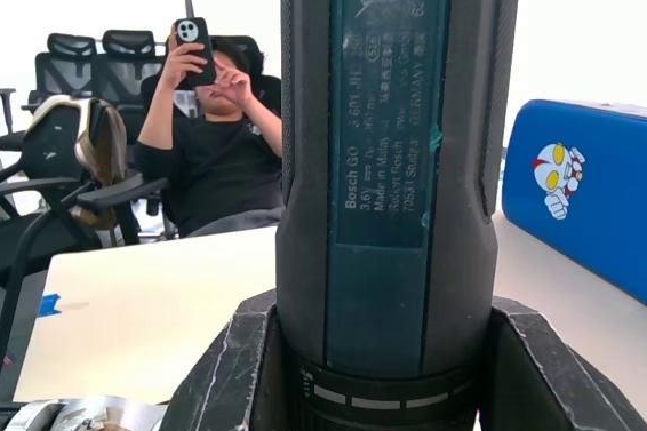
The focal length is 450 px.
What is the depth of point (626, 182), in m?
0.508
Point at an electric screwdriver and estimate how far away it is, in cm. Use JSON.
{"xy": [397, 66], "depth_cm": 6.0}
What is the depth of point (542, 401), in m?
0.061
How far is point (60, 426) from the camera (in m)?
0.191
